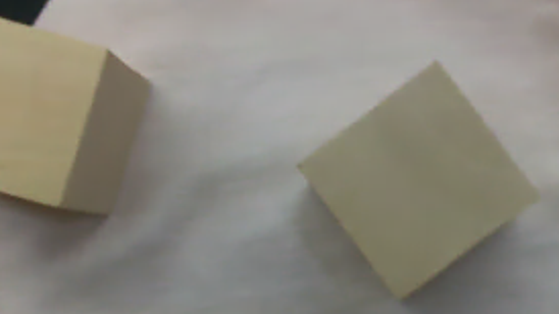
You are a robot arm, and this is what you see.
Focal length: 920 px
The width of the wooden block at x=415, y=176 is 5.8 centimeters.
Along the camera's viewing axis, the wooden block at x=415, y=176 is 30.9 centimeters out.
